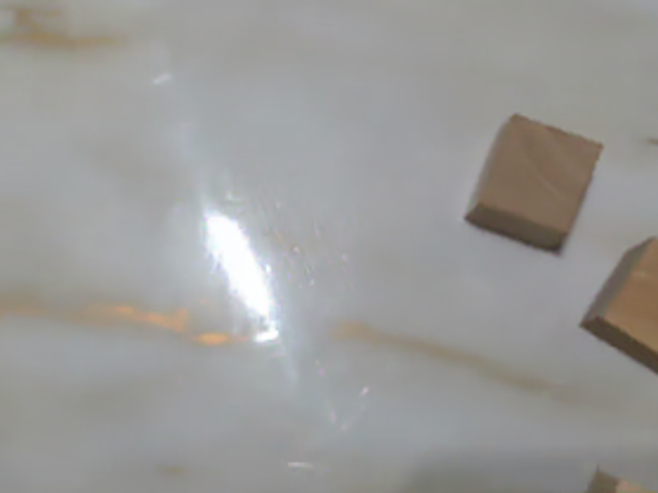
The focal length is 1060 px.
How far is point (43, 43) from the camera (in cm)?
36.1
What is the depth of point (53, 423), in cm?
36.2
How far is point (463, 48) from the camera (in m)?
0.35
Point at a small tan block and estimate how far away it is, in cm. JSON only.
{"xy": [538, 168], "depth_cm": 32.4}
